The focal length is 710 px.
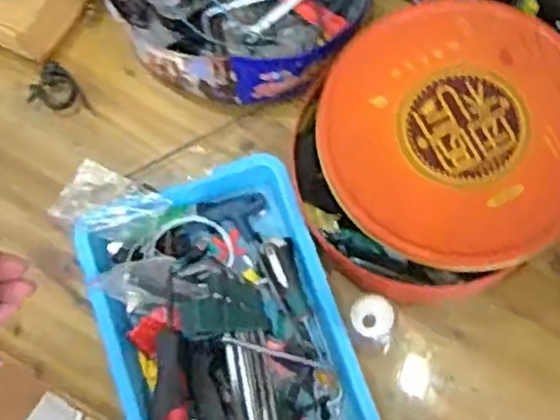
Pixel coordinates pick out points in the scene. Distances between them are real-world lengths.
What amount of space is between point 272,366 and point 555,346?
0.294 meters

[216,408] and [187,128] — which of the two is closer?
[216,408]

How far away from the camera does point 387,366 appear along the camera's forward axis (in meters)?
0.706

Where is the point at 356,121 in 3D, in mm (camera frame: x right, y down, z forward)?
(75, -85, 682)

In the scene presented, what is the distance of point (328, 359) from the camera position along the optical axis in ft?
2.288

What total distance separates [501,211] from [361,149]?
0.477 ft

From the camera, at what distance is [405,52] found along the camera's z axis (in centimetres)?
69.7

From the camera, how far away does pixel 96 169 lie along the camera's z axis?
767 mm

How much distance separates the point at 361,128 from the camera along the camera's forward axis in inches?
26.77

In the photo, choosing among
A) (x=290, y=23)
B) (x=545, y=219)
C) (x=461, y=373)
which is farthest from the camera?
(x=290, y=23)

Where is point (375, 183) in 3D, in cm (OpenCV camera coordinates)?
(9.2, -2.5, 67.1)

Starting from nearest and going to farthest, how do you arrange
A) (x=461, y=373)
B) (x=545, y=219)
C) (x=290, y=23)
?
1. (x=545, y=219)
2. (x=461, y=373)
3. (x=290, y=23)

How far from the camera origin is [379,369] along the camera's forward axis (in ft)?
2.314

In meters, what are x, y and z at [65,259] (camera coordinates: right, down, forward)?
(-0.222, 0.053, 0.768)

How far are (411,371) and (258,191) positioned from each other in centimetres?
24.8

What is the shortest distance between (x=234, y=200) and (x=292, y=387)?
8.07 inches

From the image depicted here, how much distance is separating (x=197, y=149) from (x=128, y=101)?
9.8cm

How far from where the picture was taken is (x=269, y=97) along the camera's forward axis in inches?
31.09

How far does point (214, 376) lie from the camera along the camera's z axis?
0.691 m

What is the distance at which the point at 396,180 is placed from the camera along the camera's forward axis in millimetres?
669

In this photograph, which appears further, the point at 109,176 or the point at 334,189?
the point at 109,176

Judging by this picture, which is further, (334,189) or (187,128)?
(187,128)

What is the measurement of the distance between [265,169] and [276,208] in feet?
0.140
